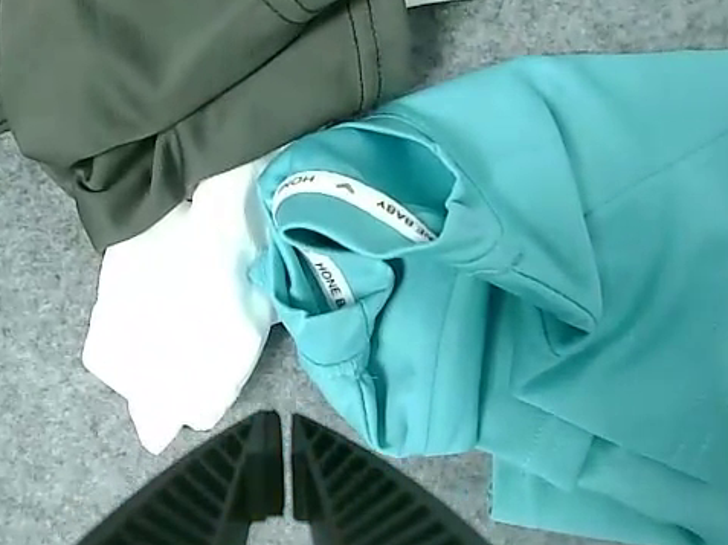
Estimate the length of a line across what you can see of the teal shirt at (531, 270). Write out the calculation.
Actual span ≈ 16.0 cm
Opposite edges: (531, 58), (531, 525)
Span in the image = 525 − 58 = 467 px
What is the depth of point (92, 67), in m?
0.210
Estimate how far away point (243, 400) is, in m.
0.265
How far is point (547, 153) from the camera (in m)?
0.223
